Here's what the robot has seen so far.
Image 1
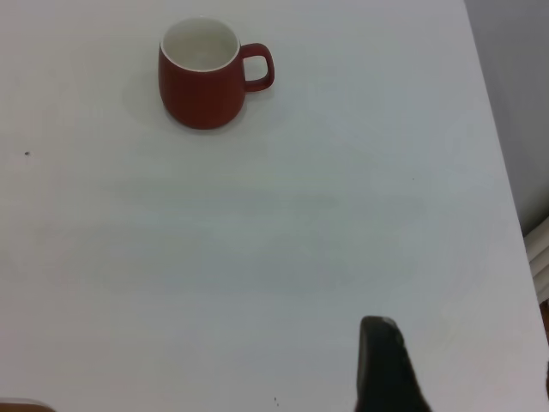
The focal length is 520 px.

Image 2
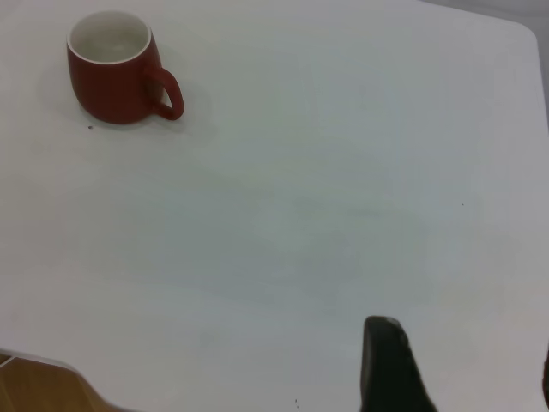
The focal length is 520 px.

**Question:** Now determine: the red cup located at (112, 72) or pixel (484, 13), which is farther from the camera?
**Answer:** pixel (484, 13)

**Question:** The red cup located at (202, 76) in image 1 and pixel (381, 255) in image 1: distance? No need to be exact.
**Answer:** approximately 254 millimetres

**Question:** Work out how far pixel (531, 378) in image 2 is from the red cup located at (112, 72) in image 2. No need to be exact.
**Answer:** approximately 487 millimetres

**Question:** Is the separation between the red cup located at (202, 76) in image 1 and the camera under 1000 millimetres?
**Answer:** yep

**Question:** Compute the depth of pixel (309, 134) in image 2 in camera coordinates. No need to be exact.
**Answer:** approximately 599 millimetres

